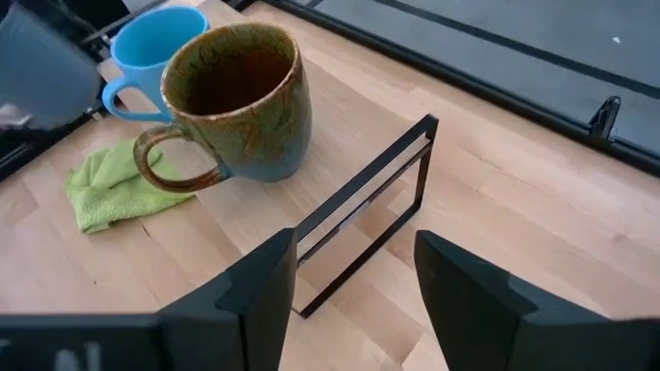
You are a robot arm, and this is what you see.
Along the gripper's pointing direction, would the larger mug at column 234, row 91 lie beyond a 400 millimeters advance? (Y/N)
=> N
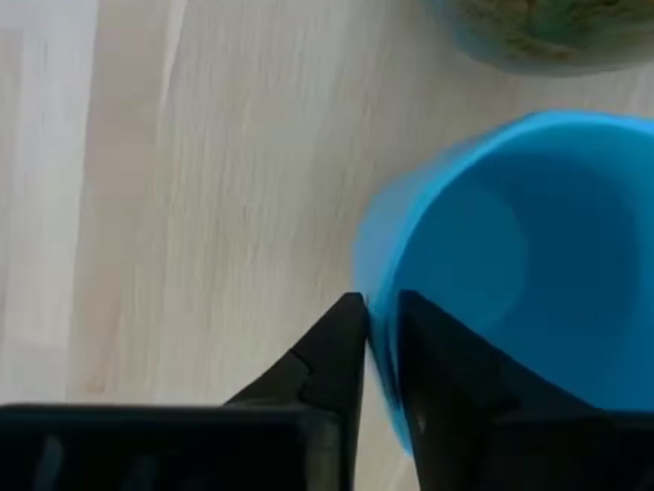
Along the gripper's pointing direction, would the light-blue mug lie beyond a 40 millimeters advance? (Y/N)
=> Y
